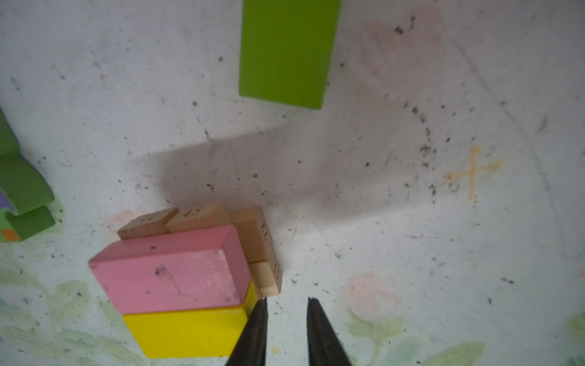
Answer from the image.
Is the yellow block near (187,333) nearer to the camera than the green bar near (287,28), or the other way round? That would be the green bar.
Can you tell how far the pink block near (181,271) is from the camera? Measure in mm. About 81 mm from the camera.
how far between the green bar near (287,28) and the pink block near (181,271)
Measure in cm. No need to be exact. I get 9 cm.
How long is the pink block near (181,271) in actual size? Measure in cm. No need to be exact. Probably 6 cm.
